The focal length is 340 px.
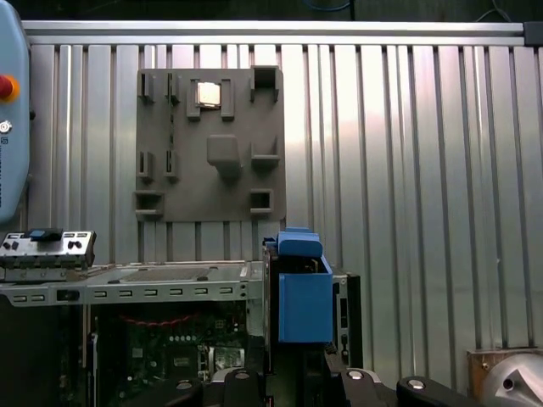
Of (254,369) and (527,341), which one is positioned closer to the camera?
(254,369)

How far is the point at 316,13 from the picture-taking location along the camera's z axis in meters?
1.35

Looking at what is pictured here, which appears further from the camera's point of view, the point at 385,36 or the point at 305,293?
the point at 385,36

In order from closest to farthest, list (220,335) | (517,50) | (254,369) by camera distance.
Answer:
(254,369) → (220,335) → (517,50)

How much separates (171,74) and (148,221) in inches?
7.99

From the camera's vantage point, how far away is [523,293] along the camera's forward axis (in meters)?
0.48

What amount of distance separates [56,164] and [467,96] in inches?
23.74

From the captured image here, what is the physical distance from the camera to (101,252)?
1.498 feet

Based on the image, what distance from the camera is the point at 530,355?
46.2 cm

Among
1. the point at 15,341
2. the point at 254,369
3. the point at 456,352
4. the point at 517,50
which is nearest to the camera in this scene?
the point at 254,369

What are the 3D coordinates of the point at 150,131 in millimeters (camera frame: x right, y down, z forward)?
(-168, -105, 463)

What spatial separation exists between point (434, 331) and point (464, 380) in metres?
0.08

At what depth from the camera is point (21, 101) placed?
42.6 centimetres

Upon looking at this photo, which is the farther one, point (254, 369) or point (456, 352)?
point (456, 352)

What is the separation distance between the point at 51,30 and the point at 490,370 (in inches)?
30.80

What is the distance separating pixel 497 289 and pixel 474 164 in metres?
0.18

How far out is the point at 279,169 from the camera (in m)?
0.47

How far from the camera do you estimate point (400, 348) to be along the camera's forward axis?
46.9 cm

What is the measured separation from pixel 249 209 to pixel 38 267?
24.9cm

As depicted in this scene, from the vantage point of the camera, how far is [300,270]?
0.440ft

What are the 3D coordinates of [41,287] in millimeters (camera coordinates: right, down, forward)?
(-200, 70, 288)

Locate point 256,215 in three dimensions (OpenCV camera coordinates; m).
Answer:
(-0.021, 0.012, 0.463)

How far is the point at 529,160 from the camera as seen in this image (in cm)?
49.5
